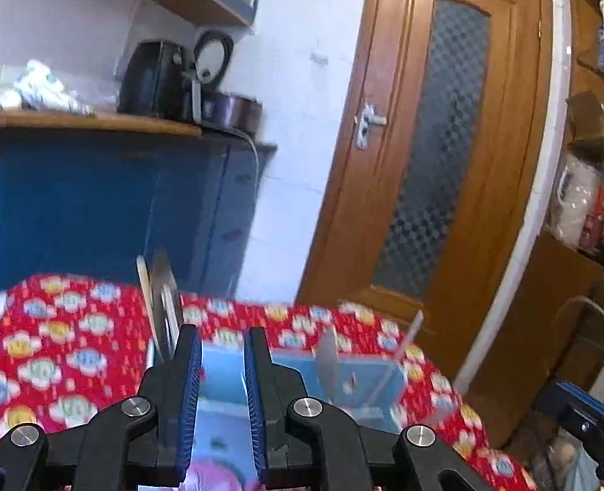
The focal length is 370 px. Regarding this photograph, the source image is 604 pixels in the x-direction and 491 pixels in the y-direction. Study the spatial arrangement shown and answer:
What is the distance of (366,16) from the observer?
4.347ft

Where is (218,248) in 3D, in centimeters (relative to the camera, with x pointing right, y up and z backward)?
(-32.2, -1.2, -139.5)

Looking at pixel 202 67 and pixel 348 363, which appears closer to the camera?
pixel 348 363

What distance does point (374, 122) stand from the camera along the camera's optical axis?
4.631ft

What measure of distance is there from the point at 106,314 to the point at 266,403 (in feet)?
1.270

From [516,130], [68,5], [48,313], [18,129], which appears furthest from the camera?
[516,130]

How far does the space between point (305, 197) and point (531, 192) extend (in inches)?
39.82

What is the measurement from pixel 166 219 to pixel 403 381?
864mm

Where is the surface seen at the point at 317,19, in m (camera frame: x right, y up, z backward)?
(0.116, 0.991, -1.401)

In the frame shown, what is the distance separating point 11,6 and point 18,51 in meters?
0.153

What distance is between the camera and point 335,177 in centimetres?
151.4

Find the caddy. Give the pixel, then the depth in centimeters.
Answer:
[359, 387], 28.3 centimeters

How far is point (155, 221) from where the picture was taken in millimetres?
928

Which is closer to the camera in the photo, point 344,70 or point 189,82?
point 189,82

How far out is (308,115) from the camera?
151.1 cm

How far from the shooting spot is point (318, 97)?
148.2cm

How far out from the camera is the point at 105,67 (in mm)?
1094

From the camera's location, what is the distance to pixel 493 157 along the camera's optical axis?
4.403 feet
